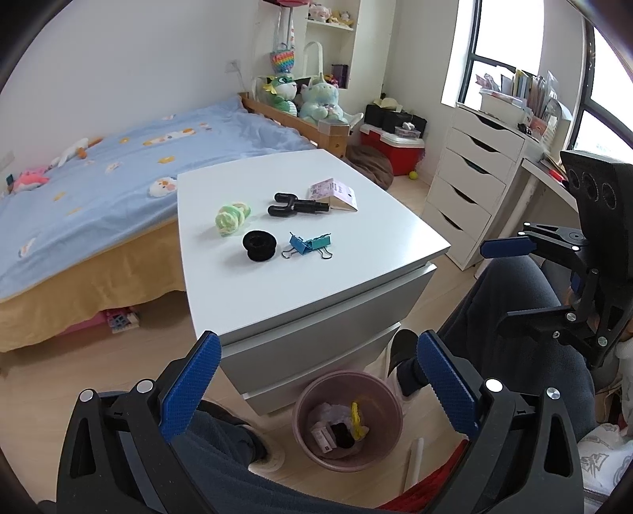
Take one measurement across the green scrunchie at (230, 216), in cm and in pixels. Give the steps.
Actual size ≈ 4.8 cm
Edge pixels: (218, 230), (245, 203)
Apparent size = √((245 − 218)² + (230 − 203)²) = 38 px
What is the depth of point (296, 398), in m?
0.50
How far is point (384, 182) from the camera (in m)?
1.43
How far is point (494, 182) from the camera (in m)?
0.73
